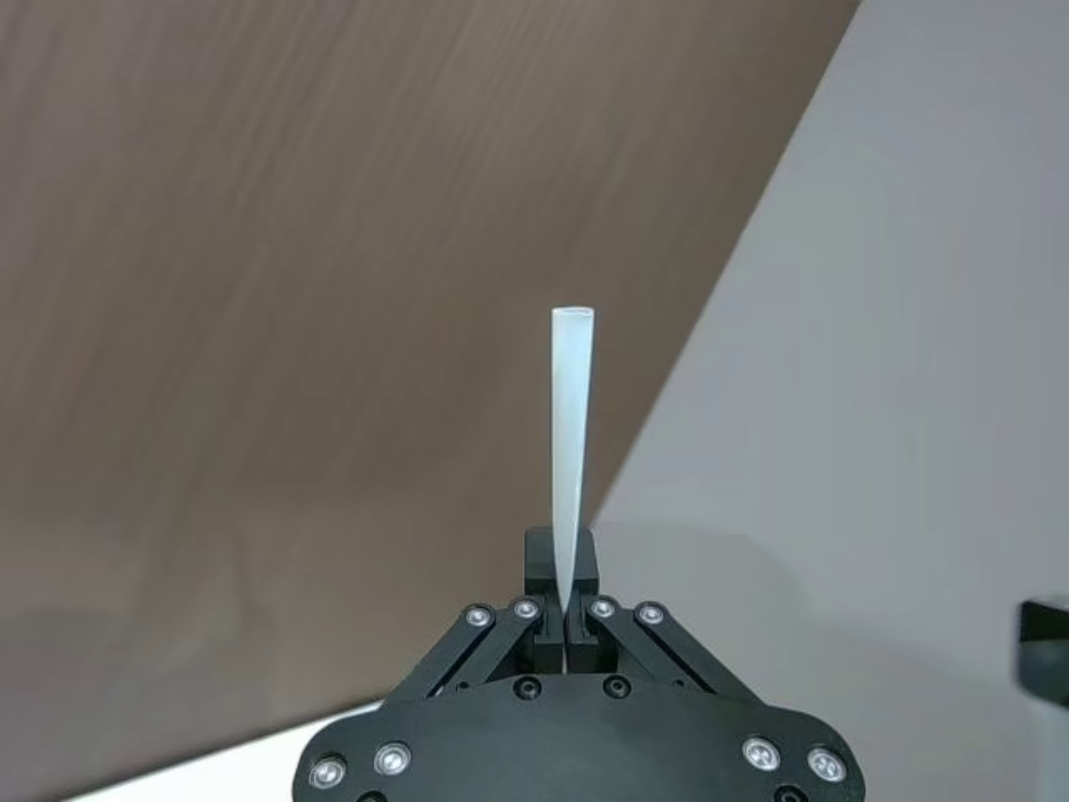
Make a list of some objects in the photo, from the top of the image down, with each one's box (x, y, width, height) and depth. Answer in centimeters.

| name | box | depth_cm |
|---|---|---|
| black plastic part | [292, 528, 573, 274] | 9.1 |
| black plastic part | [1017, 596, 52, 112] | 26.4 |

